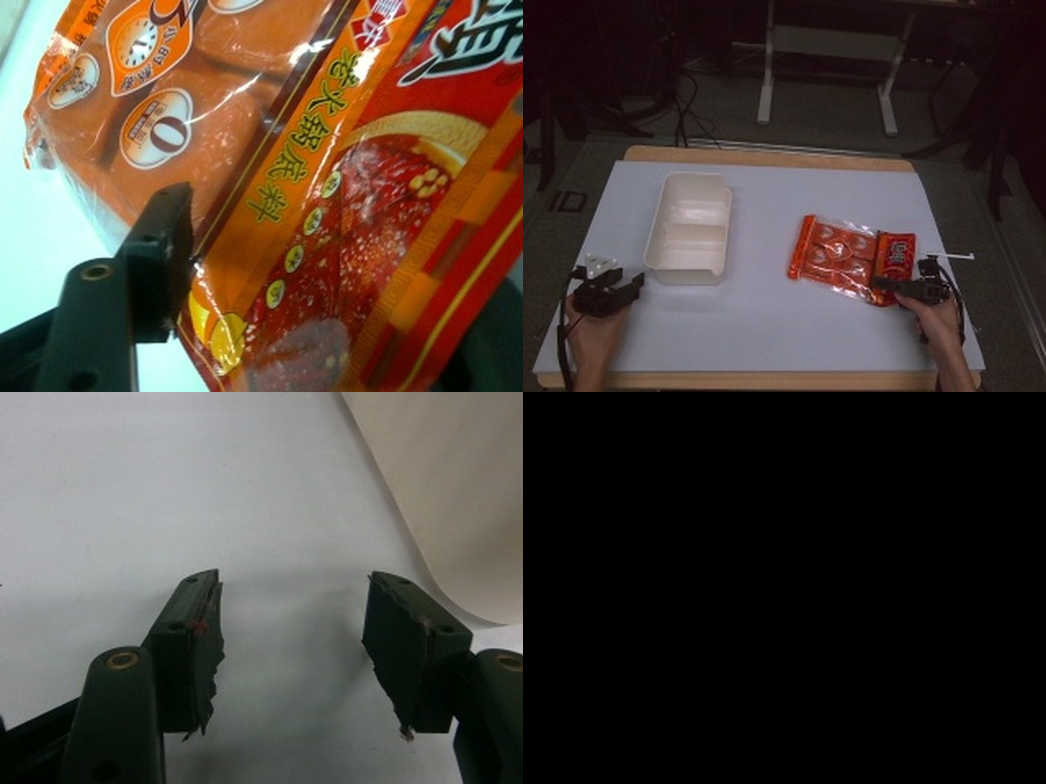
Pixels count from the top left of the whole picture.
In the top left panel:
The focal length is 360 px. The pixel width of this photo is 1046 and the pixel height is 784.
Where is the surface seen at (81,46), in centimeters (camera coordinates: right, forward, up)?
(-9.8, 18.4, 8.1)

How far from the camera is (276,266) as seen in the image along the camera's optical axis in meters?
0.108

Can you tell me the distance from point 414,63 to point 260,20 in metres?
0.058

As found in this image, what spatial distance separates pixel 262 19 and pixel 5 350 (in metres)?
0.126

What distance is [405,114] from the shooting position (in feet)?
0.321

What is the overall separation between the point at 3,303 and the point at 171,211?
18.1 centimetres

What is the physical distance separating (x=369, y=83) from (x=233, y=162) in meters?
0.049

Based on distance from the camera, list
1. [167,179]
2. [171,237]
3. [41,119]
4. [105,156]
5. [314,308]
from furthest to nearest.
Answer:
[41,119]
[105,156]
[167,179]
[314,308]
[171,237]

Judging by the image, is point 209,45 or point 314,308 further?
point 209,45

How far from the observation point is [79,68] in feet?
0.587

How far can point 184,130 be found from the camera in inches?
5.22

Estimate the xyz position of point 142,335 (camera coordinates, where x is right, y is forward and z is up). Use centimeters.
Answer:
(-2.7, 7.8, -3.1)

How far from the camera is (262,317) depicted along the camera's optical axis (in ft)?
0.344

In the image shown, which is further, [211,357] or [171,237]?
[211,357]

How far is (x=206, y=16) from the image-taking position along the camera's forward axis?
14.3 cm

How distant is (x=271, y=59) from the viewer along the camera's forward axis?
4.91 inches

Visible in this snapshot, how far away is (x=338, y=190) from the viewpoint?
0.105m
